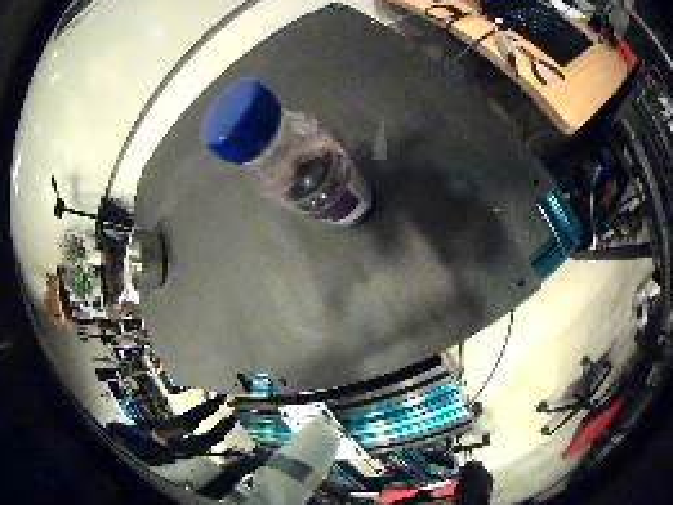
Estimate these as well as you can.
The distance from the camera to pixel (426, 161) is 220 mm.
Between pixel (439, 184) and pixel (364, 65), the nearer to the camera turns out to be pixel (439, 184).
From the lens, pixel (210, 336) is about 365 mm away.
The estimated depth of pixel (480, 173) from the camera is 195 mm.
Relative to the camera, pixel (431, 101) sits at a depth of 213 mm.
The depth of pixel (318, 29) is 309 mm.
